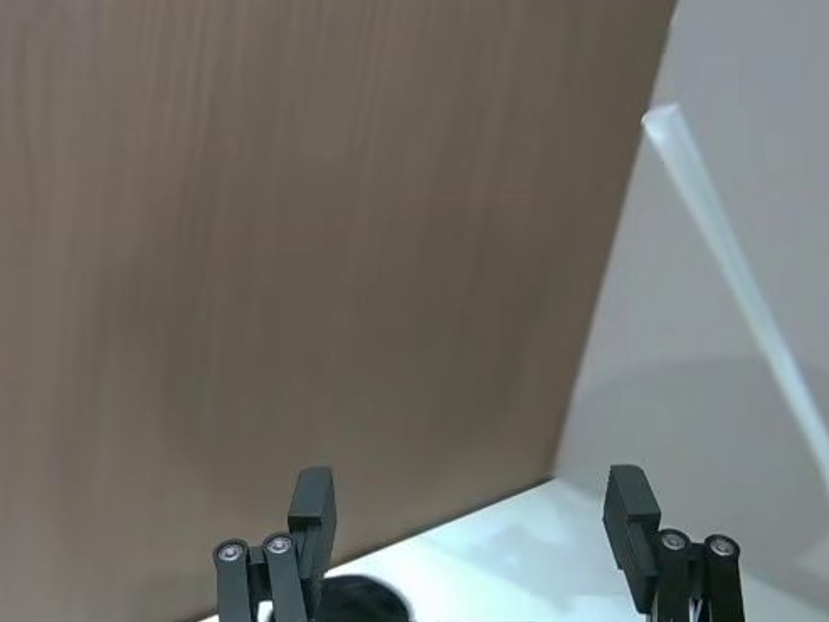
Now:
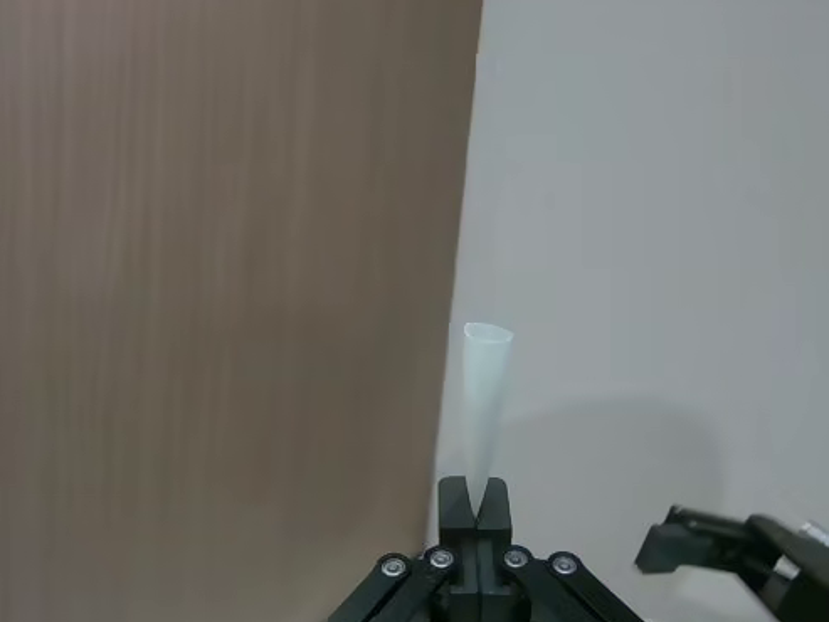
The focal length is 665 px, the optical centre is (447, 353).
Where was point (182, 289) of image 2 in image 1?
[386, 179]
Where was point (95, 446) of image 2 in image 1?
[301, 298]
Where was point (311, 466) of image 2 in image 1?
[462, 368]
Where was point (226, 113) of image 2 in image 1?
[445, 27]
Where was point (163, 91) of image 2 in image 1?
out of view
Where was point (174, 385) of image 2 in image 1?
[366, 262]
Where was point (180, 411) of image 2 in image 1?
[368, 286]
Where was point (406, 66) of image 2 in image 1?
[607, 4]
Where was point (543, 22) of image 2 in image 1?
out of view
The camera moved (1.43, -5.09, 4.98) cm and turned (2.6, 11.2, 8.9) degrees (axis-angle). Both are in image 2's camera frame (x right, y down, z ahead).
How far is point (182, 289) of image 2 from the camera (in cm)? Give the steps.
Same point in image 1: (386, 179)
Lens distortion: small
Without the rotation = (386, 179) rotated by (-2.6, -11.2, -8.9) degrees = (227, 226)
Disparity in y = 226 − 289 = -63 px
Pixels from centre = 226 − 353 = -127 px
Depth = (focal length × move down − pixels from centre × move ahead) / disparity = (665 × (-5.09) − (-127) × 4.98) / (-63) = (-3384.85 − (-632.46)) / (-63) = -2752.39 / (-63) = 43.7 cm
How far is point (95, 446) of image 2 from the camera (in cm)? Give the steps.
Same point in image 1: (301, 298)
Lens distortion: small
Without the rotation = (301, 298) rotated by (-2.6, -11.2, -8.9) degrees = (153, 361)
Disparity in y = 361 − 446 = -85 px
Pixels from centre = 361 − 353 = 8 px
Depth = (focal length × move down − pixels from centre × move ahead) / disparity = (665 × (-5.09) − 8 × 4.98) / (-85) = (-3384.85 − 39.84) / (-85) = -3424.69 / (-85) = 40.3 cm
